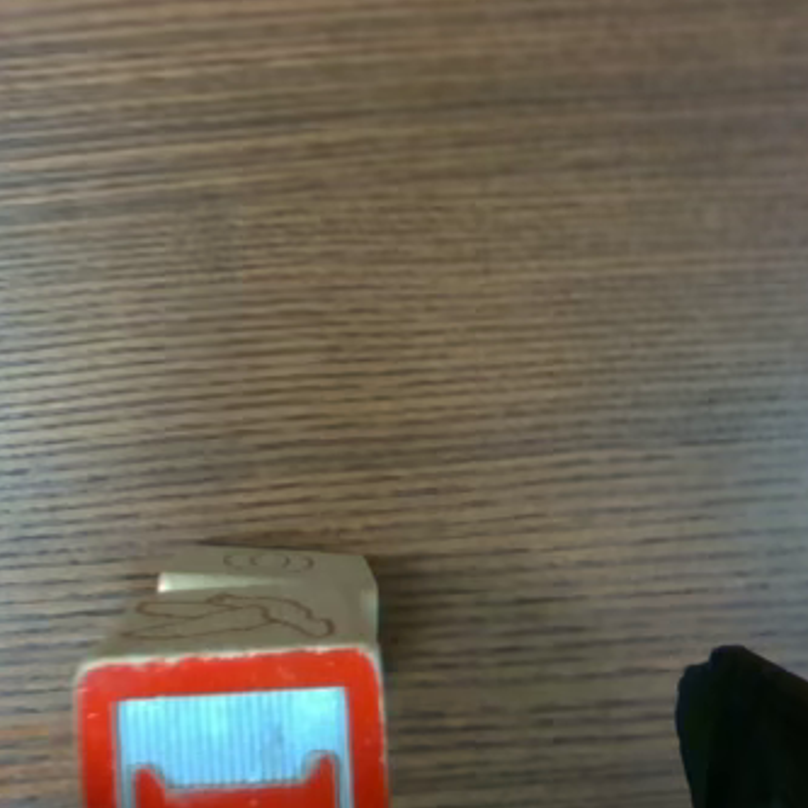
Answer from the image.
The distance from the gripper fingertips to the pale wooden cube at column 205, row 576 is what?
Looks like 23 mm.
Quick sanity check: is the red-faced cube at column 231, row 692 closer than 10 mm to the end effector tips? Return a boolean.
false
